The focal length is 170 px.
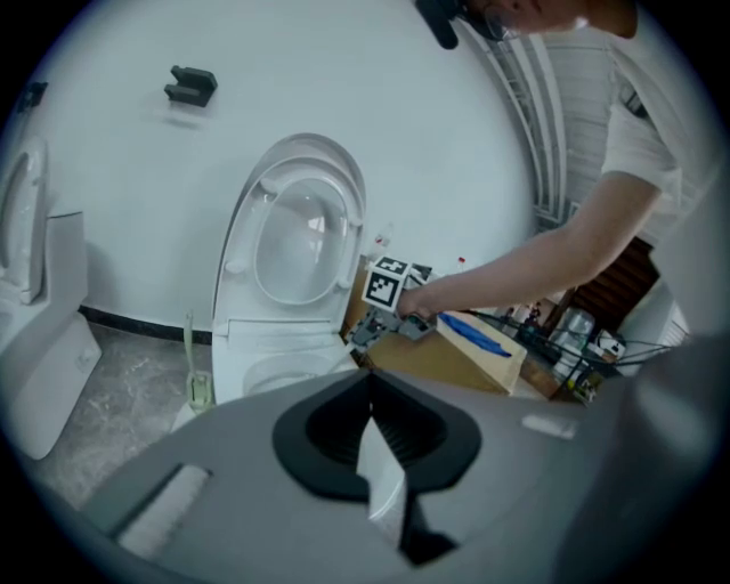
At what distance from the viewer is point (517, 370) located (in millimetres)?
349

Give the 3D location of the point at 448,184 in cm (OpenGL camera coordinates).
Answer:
(55.5, 70.0, -98.8)

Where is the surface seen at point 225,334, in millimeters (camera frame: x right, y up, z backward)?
(-348, -116, -347)

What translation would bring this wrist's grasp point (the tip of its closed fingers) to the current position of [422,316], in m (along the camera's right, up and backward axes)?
(0.100, -0.001, -0.207)

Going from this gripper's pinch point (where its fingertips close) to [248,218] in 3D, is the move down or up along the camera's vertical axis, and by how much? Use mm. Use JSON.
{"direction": "up", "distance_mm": 203}

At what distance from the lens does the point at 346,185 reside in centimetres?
42.7

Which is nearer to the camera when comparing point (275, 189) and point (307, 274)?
point (275, 189)

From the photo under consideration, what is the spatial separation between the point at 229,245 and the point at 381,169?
75.3 centimetres

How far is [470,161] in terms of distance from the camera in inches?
39.13

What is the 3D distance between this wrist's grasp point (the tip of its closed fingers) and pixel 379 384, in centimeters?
1.5

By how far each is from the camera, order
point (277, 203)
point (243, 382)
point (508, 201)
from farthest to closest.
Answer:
point (508, 201)
point (277, 203)
point (243, 382)

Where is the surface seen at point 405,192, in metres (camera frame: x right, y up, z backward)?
(0.216, 0.530, -0.863)

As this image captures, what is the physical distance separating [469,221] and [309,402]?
63.92 inches

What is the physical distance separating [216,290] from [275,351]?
0.21m

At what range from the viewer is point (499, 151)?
1.10 meters

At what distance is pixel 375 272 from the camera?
0.30 m

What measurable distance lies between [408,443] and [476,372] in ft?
0.97

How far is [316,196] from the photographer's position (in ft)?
1.47

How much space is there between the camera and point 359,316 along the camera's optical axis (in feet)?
1.88

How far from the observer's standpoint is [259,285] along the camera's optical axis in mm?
365

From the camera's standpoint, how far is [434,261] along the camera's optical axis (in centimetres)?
124.5

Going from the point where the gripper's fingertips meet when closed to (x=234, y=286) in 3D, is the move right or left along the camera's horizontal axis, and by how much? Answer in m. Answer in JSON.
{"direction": "left", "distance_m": 0.316}

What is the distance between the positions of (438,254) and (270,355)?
1.24 m

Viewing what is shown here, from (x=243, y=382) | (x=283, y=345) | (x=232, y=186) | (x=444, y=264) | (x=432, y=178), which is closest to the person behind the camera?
(x=243, y=382)

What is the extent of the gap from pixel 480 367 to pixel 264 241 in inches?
22.24

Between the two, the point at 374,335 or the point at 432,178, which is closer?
the point at 374,335

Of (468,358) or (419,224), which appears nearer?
(468,358)
